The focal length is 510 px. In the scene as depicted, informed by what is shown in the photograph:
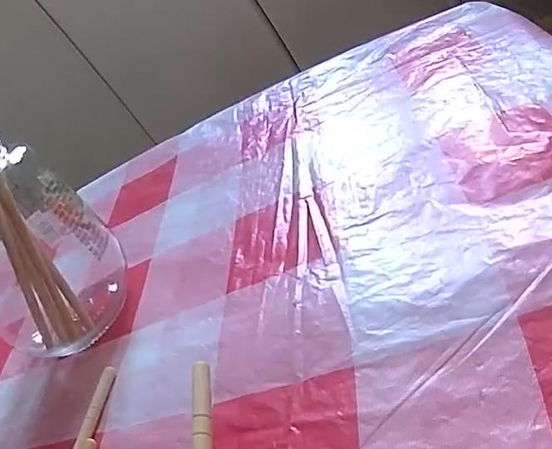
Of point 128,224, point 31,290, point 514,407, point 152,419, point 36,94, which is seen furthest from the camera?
point 36,94

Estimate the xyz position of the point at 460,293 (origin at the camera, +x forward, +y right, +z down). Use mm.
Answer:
(161, 61, 20)

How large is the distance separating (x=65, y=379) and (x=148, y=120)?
95.4 cm

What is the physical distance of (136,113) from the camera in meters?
1.104

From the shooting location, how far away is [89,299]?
236 millimetres

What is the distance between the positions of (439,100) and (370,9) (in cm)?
76.8

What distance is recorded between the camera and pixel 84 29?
0.973m

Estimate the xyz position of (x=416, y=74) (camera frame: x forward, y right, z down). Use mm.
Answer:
(289, 84, -92)

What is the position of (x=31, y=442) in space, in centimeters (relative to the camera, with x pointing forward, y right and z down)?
(20.8, -11.7, 10.1)

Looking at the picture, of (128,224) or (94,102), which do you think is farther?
(94,102)

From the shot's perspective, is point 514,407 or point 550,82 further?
point 550,82

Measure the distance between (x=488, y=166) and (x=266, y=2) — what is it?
2.784ft

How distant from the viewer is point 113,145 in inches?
45.49

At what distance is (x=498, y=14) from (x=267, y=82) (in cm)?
78.7

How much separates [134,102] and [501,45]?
0.939 meters

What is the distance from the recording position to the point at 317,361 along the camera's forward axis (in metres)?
0.168

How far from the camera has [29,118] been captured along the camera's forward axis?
3.601 feet

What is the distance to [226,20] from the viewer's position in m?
0.968

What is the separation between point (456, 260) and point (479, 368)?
0.046m

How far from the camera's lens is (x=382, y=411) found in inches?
5.55

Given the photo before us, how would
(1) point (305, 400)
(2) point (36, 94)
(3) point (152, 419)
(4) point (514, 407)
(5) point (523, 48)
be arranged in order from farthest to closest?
(2) point (36, 94) → (5) point (523, 48) → (3) point (152, 419) → (1) point (305, 400) → (4) point (514, 407)

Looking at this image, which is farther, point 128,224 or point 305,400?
point 128,224

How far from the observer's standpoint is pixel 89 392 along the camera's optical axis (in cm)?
21.7
